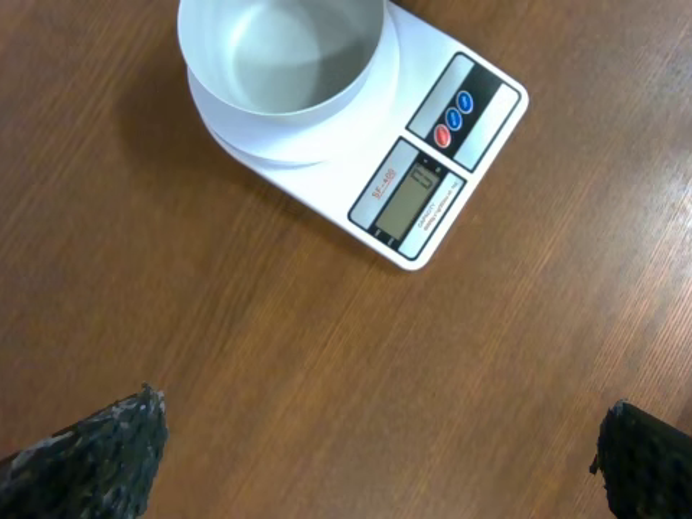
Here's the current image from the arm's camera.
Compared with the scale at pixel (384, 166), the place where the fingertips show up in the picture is lower.
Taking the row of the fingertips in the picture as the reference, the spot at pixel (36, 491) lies below it.
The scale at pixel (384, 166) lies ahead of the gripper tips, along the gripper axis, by 24cm.
